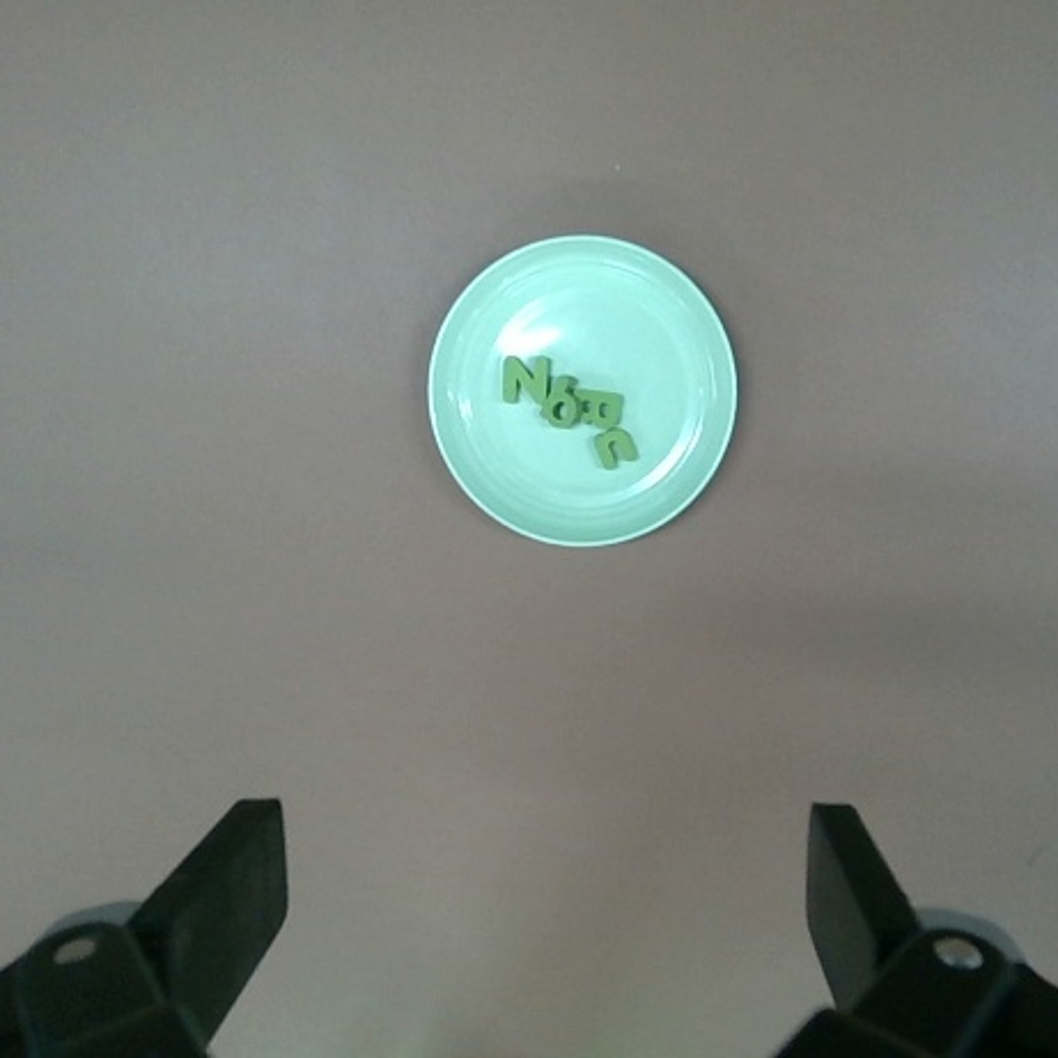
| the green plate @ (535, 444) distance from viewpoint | 60 cm. |
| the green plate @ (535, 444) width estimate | 20 cm. |
